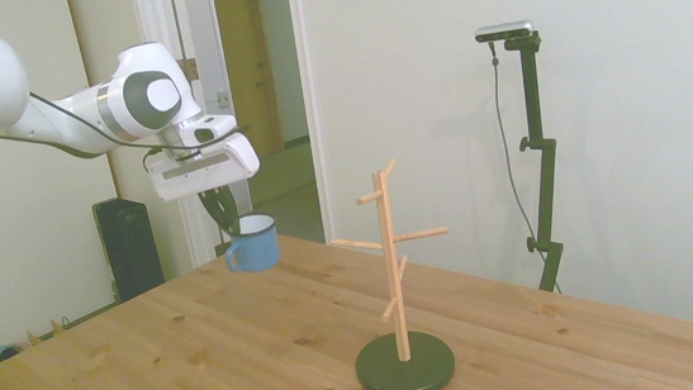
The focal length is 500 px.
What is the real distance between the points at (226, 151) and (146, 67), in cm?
17.2
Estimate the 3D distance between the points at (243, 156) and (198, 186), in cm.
11.1
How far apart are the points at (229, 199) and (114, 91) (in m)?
0.272
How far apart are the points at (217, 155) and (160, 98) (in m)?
0.139
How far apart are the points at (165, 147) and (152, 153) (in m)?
0.074
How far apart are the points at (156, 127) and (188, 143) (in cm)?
8.6
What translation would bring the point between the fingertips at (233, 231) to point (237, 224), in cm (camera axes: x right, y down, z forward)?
0.8, -1.2, -0.4
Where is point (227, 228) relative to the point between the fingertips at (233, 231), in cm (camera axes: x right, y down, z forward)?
-0.9, -0.6, -1.1
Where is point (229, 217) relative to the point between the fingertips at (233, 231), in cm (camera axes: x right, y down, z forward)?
-0.1, -2.7, -2.6
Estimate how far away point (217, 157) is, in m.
0.829
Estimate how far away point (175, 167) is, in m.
0.860
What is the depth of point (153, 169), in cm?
87.0
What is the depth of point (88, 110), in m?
0.712
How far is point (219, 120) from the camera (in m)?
0.832
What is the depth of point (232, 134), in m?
0.831
